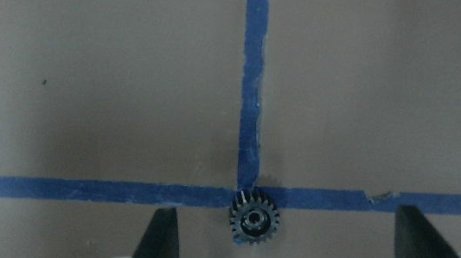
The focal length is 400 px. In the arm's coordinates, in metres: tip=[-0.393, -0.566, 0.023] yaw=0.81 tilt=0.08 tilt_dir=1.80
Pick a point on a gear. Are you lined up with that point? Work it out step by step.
Gear: pixel (253, 212)
Spot straight below the gripper: (277, 196)
Error right in the picture ≈ -0.011 m
Error up in the picture ≈ -0.005 m
Picture right, in the arm's axes = (cos(yaw), sin(yaw)) = (cos(0.81), sin(0.81)) = (0.689, 0.724)
Picture up, in the arm's axes = (-sin(yaw), cos(yaw)) = (-0.724, 0.689)
Move = error right × picture right + error up × picture up = -0.011 × (0.689, 0.724) + (-0.005) × (-0.724, 0.689) = (-0.004, -0.011) m
Goal = tip + move = (-0.393, -0.566) + (-0.004, -0.011) = (-0.397, -0.577) m
Length of the move = √((-0.004)² + (-0.011)²) = 0.012 m
Lined up (within 0.02 m)? 0.012 < 0.02, so yes
